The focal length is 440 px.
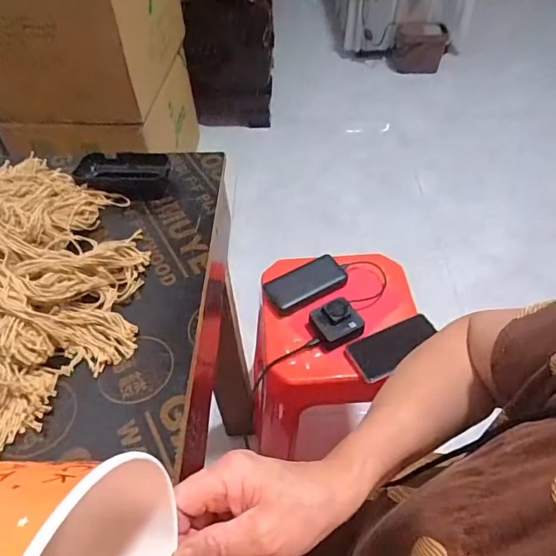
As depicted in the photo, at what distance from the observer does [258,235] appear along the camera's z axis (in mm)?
1774

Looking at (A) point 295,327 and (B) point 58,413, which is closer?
(B) point 58,413

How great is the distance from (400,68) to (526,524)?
8.940ft

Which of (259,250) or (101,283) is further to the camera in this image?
(259,250)

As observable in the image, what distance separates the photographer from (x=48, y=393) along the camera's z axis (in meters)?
0.355

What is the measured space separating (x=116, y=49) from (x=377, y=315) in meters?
0.846

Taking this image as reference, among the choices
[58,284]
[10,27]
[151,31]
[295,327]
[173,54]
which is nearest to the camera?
[58,284]

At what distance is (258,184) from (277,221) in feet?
0.696

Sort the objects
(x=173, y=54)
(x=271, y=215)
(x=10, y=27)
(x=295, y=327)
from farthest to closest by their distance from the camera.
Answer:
(x=271, y=215) → (x=173, y=54) → (x=10, y=27) → (x=295, y=327)

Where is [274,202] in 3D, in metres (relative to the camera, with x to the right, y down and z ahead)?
(-0.016, -0.307, 1.807)

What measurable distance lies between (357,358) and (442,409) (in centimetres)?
38.6

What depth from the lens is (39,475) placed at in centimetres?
19.7

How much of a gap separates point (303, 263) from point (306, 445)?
752mm

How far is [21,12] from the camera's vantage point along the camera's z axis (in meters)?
0.960

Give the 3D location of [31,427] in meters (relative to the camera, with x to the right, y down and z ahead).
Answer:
(-0.188, 0.115, 0.338)

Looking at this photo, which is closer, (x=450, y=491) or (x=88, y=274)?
(x=450, y=491)

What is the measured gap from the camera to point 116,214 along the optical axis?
19.50 inches

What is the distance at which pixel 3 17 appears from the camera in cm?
97.7

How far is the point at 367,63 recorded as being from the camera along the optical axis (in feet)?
8.445

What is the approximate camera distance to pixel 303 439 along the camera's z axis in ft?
4.571

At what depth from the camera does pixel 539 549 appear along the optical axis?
0.219 metres

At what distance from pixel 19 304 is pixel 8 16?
93.4 centimetres

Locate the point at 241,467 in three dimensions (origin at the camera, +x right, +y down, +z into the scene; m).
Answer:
(-0.023, 0.122, 0.285)
